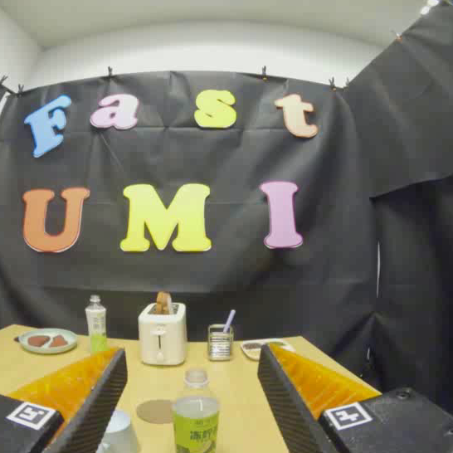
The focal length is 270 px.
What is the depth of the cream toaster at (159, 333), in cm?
72.0
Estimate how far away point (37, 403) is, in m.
0.071
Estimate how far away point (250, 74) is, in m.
1.125
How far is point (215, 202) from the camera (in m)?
1.033
